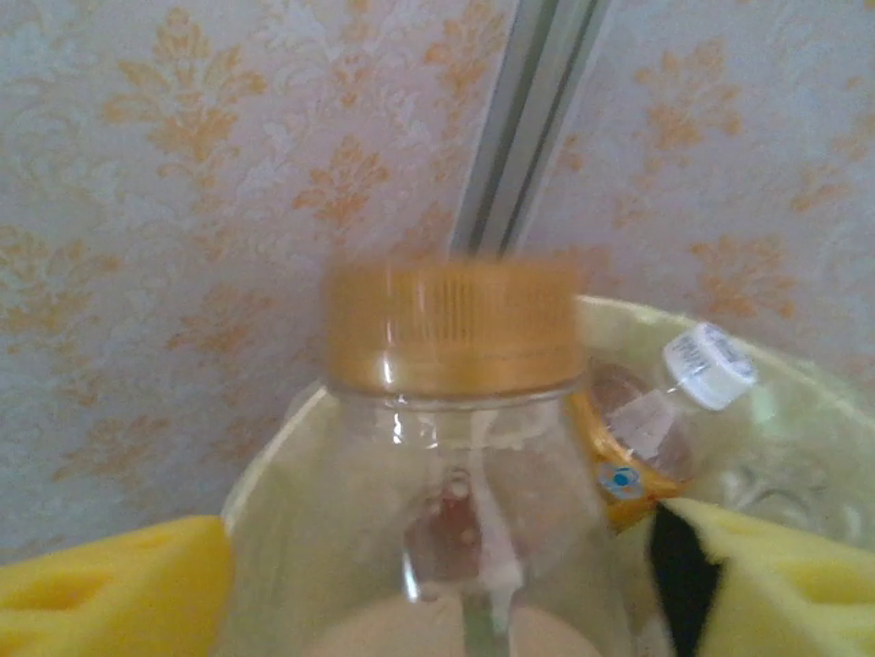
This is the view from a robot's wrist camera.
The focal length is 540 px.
- I need to know whether the white barcode label at pixel [643, 423] is less than 200 mm from the hand's fingertips.
A. Yes B. No
- A
